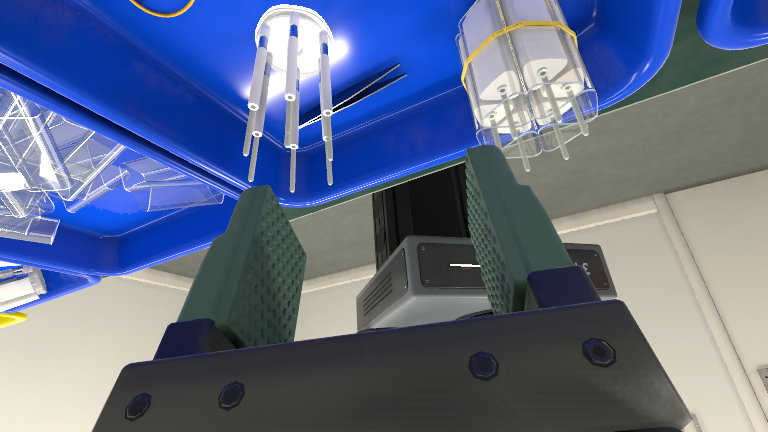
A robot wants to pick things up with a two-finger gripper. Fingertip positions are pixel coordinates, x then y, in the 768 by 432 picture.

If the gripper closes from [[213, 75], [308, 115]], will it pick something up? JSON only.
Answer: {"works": true}

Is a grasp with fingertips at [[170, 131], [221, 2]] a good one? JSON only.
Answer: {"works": false, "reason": "misses"}

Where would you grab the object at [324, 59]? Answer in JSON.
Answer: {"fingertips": [[252, 52], [283, 157]]}

